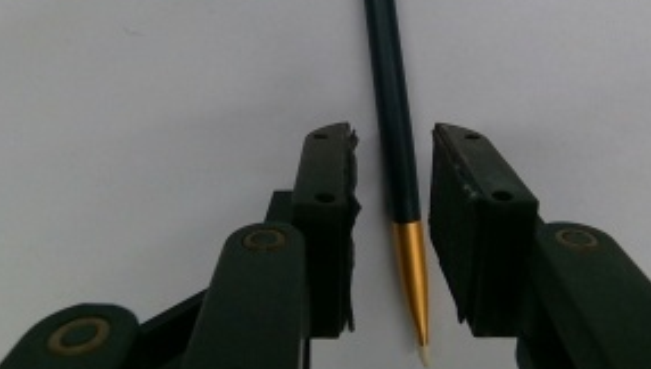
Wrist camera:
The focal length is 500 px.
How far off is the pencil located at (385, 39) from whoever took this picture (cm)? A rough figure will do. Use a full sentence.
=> Along the camera's viewing axis, the pencil located at (385, 39) is 12 centimetres out.
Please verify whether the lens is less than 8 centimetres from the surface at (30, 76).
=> nope
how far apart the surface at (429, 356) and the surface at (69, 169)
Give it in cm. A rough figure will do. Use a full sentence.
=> The real-world distance between the surface at (429, 356) and the surface at (69, 169) is approximately 11 centimetres.
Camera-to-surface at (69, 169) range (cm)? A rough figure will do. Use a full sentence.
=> Looking through the camera, the surface at (69, 169) is about 13 centimetres away.
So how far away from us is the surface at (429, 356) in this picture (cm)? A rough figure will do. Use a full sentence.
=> In this image, the depth of the surface at (429, 356) is roughly 14 centimetres.
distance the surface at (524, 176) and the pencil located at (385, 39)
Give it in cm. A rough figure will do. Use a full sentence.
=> The surface at (524, 176) and the pencil located at (385, 39) are 5 centimetres apart.
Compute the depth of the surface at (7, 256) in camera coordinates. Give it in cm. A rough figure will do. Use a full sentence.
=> The scene depth at the surface at (7, 256) is 14 centimetres.
